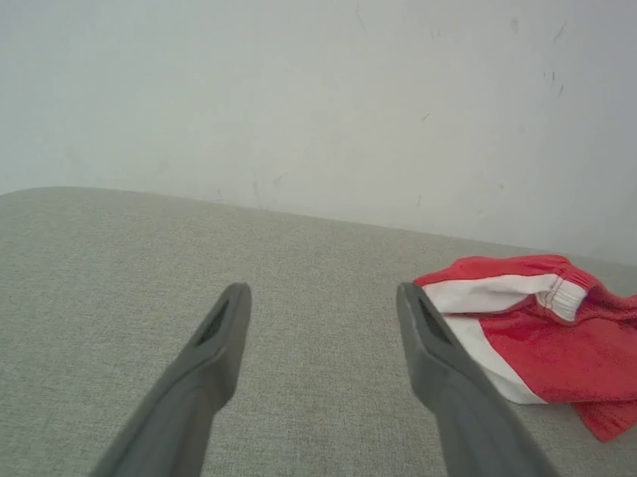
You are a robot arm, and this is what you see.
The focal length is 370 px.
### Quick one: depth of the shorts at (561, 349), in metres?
Approx. 0.230 m

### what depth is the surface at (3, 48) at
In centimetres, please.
Approx. 54.3 cm

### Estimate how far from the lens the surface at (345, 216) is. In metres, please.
Approx. 0.641 m

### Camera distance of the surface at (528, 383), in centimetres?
Approx. 22.2 cm

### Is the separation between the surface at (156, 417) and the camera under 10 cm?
Yes

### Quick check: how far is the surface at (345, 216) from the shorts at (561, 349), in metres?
Approx. 0.441 m

